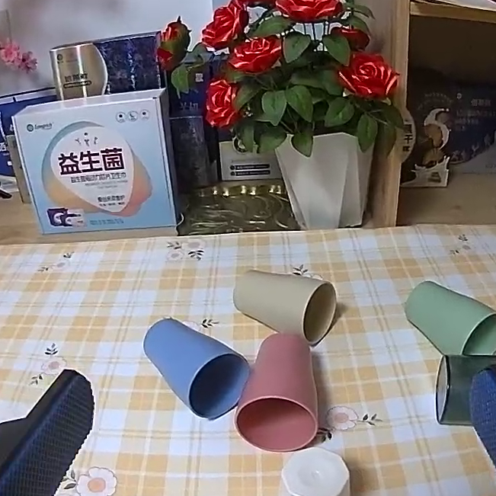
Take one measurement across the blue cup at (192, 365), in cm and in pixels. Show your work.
Physical span ≈ 6.3 cm
Endpoints: (175, 394), (210, 336)
Span in the image = √((210 - 175)² + (394 - 336)²) = 68 px
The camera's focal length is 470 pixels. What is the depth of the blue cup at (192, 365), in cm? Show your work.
Depth = focal length × physical span / span in the image = 470 × 6.3 / 68 = 43.5 cm
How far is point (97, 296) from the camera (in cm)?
60.0
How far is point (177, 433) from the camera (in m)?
0.413
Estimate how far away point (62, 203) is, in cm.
78.4
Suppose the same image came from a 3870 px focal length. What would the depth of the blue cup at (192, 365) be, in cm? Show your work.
Depth = focal length × physical span / span in the image = 3870 × 6.3 / 68 = 358.5 cm
